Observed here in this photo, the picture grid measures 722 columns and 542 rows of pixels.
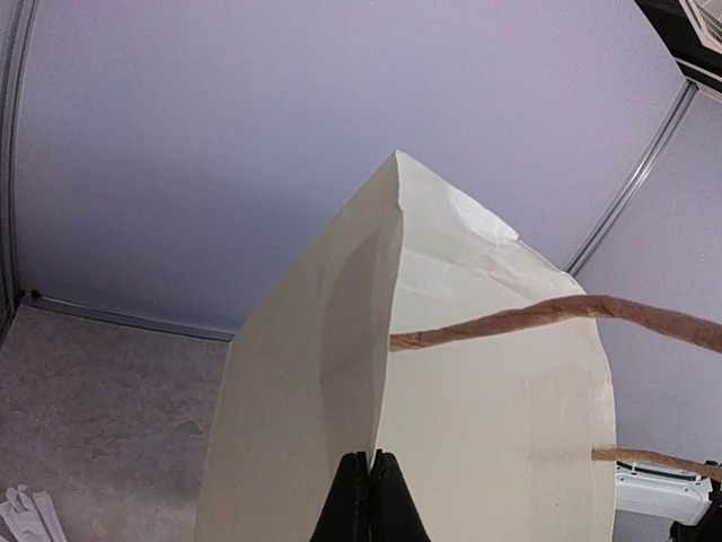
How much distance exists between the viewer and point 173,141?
1.562 feet

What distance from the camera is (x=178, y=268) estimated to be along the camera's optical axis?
23.97 inches

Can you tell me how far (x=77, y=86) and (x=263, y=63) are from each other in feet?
0.82

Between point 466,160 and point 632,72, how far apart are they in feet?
1.41

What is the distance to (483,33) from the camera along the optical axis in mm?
501

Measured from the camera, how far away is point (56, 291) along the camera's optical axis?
557mm

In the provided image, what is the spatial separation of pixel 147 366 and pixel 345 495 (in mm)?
627

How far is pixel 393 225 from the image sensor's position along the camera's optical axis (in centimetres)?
11.5

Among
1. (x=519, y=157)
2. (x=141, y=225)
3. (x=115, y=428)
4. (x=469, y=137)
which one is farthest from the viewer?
(x=519, y=157)

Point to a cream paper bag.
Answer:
(485, 395)

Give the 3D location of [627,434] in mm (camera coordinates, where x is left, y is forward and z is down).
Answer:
(-606, 718, 370)

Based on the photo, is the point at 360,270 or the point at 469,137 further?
the point at 469,137

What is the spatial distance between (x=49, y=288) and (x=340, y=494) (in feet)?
2.37

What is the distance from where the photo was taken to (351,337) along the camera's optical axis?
0.12 m

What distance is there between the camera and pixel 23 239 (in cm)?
47.6

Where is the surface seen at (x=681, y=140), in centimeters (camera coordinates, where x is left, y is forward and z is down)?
(-75.8, 69.6, -31.1)

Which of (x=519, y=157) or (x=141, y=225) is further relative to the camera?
(x=519, y=157)

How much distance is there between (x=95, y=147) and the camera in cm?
43.8
